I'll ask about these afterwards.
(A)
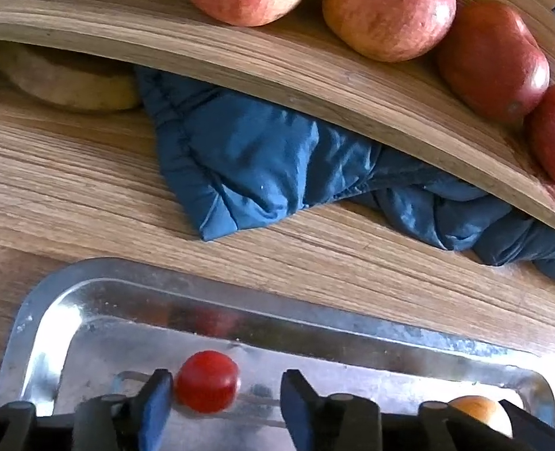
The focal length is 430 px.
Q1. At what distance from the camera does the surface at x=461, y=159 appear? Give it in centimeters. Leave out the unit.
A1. 19.5

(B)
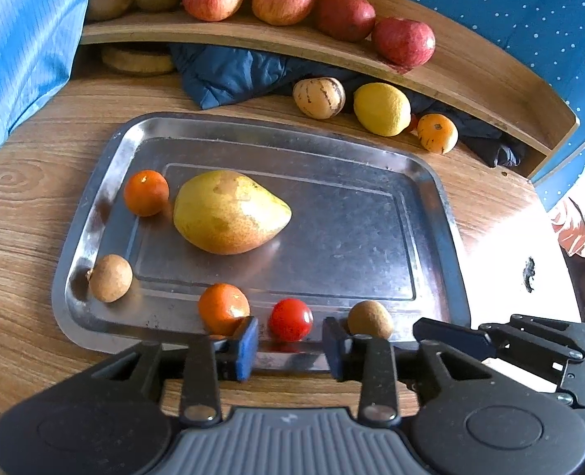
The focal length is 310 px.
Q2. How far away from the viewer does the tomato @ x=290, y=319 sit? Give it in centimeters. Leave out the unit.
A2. 16.7

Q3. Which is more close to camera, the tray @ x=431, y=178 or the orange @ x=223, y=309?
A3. orange

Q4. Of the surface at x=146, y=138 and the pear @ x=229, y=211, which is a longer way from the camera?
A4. surface at x=146, y=138

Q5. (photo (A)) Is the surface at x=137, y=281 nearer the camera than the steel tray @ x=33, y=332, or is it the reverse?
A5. steel tray @ x=33, y=332

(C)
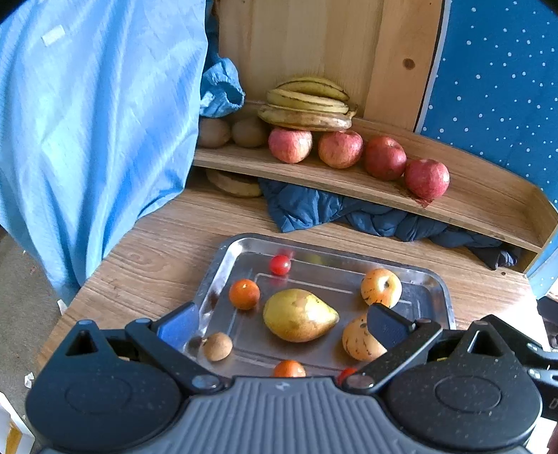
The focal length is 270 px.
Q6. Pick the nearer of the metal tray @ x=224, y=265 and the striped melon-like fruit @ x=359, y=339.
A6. striped melon-like fruit

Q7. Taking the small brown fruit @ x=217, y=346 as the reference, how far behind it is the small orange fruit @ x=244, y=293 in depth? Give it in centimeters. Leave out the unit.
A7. 4.4

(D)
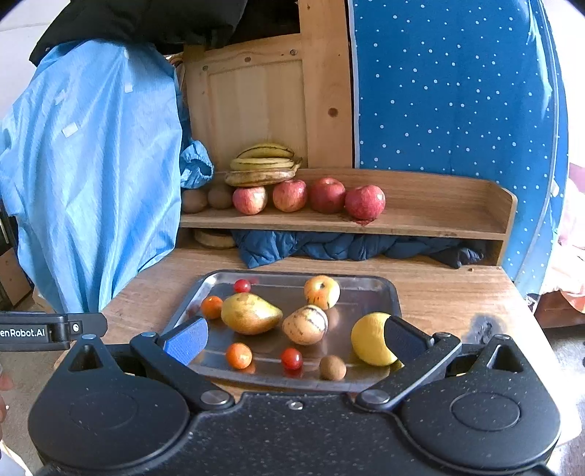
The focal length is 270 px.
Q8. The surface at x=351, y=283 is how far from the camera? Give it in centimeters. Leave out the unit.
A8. 40.7

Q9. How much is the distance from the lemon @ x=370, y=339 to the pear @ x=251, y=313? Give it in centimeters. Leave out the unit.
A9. 13.9

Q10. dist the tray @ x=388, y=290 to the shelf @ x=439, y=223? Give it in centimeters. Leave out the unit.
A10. 17.1

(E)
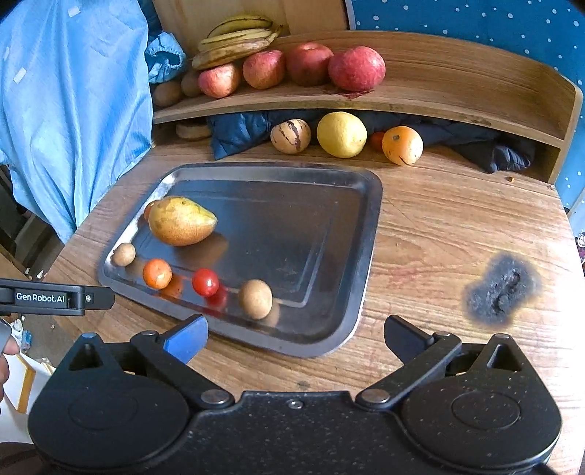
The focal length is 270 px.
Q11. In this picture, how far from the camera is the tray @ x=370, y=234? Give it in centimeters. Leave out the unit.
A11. 22.5

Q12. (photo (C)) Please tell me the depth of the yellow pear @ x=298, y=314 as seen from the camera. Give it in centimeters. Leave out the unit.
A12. 22.1

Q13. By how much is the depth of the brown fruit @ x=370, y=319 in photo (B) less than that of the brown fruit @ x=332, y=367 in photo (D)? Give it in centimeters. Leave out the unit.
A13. 9.5

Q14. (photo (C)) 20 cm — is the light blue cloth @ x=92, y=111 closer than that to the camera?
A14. nope

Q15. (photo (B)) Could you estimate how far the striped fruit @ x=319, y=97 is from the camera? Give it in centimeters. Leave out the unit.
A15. 26.7

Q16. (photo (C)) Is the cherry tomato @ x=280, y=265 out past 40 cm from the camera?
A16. nope

